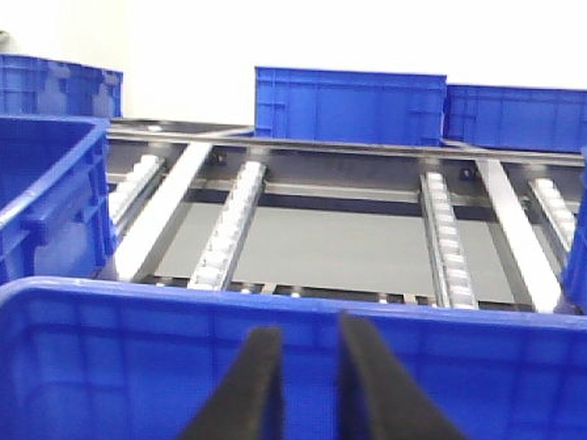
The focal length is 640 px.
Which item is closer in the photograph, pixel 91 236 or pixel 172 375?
pixel 172 375

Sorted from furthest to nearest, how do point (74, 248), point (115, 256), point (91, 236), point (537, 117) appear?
point (537, 117)
point (115, 256)
point (91, 236)
point (74, 248)

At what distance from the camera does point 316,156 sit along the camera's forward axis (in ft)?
3.601

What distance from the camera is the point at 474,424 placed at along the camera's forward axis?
0.457 metres

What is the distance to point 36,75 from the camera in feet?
5.032

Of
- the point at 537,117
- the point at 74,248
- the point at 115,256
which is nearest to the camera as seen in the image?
the point at 74,248

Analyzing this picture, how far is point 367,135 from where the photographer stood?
1468 millimetres

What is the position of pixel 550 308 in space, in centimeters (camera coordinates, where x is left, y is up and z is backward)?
(-27.6, -9.4, -69.9)

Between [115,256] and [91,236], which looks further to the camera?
[115,256]

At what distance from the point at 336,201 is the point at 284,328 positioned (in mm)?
682

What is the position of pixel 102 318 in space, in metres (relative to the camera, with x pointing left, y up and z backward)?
(0.130, -0.067, -0.445)

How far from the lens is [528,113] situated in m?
1.761

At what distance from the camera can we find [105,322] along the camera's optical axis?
446mm

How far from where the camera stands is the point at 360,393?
89 millimetres

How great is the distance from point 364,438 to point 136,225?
78.1 centimetres

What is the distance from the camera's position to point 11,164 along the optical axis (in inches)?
30.39

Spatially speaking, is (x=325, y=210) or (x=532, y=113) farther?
(x=532, y=113)

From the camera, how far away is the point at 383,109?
1.452 metres

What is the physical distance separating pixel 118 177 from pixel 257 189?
255 millimetres

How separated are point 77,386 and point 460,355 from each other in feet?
0.888

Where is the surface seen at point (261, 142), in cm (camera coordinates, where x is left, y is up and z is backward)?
(5.6, 13.6, -111.9)

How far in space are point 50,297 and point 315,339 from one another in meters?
0.181

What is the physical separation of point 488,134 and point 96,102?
1.130 m
